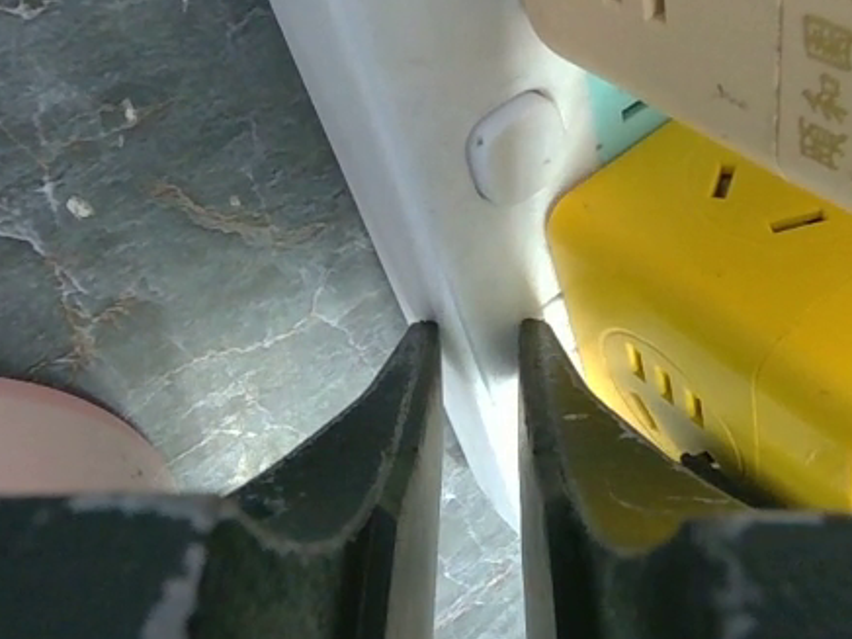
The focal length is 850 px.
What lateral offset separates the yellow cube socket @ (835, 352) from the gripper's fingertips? right by 4.3 cm
